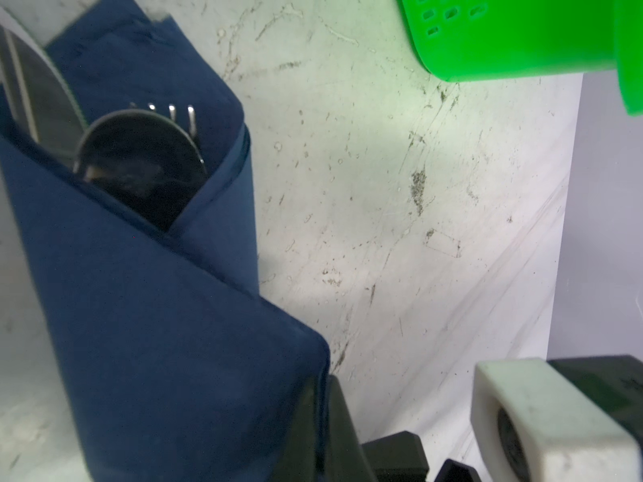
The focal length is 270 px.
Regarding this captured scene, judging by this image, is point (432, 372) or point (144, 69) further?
point (432, 372)

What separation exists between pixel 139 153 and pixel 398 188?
13.2 cm

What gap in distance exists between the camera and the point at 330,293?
14.4 cm

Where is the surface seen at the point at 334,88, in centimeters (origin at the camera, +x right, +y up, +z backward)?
(0.6, 6.8, -12.9)

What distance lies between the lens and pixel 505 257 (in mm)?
276

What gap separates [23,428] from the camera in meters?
0.081

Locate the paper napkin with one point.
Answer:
(154, 312)

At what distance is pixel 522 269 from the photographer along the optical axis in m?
0.306

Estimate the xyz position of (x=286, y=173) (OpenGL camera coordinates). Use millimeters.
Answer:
(-15, 28, -121)

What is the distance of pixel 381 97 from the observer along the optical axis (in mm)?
147

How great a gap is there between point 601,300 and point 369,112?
20.07 inches

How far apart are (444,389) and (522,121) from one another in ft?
0.806

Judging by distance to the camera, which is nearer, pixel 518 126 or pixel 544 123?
pixel 518 126

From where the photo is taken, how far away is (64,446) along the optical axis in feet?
0.285

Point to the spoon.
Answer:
(141, 154)

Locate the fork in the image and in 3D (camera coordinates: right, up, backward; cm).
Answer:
[173,111], at (-4.9, 4.0, -8.9)

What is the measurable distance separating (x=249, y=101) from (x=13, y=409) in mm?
117

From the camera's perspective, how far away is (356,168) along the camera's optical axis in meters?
0.144

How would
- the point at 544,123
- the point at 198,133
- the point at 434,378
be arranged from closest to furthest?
the point at 198,133 < the point at 434,378 < the point at 544,123

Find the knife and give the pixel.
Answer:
(37, 95)

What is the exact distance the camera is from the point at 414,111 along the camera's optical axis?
16.5cm
